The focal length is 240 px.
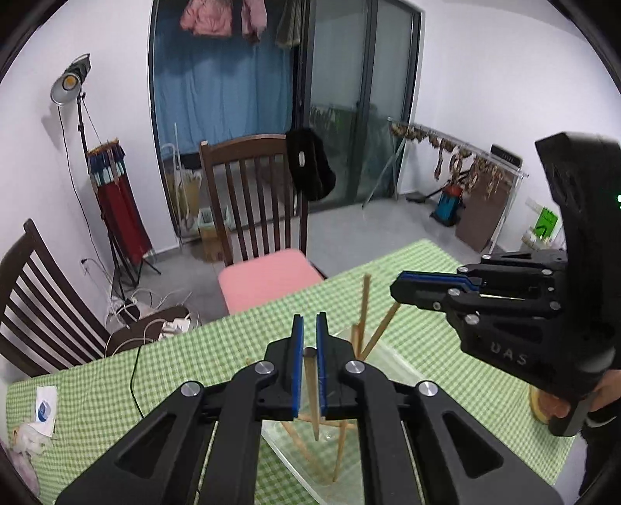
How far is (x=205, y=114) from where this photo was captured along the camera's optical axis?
210.1 centimetres

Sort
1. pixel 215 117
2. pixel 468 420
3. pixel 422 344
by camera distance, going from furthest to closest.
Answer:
1. pixel 215 117
2. pixel 422 344
3. pixel 468 420

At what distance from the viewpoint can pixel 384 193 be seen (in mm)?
2524

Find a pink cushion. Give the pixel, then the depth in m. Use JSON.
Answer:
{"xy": [268, 280], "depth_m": 0.889}

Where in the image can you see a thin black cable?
[134, 373]

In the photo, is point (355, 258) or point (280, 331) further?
point (355, 258)

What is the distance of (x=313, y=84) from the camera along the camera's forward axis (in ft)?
4.89

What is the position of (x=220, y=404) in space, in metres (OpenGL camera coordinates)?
(-0.029, -0.047, -0.065)

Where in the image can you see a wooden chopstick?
(311, 392)

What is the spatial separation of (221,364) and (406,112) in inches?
102.78

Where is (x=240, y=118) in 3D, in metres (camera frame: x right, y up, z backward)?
(-0.776, 1.655, -2.319)

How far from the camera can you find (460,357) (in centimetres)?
38.2

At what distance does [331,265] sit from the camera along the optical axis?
168.0cm

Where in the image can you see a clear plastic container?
[400, 369]

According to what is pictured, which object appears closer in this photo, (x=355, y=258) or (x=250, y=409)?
(x=250, y=409)

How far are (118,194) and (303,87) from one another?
1.45 metres

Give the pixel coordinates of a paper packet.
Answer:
[45,408]

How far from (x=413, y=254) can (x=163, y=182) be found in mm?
1546

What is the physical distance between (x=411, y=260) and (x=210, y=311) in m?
1.17

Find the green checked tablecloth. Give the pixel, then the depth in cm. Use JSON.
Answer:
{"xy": [194, 350], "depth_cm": 38.3}

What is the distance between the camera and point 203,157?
681 mm

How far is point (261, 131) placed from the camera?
2.53 metres

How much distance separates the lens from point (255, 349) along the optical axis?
0.40 meters
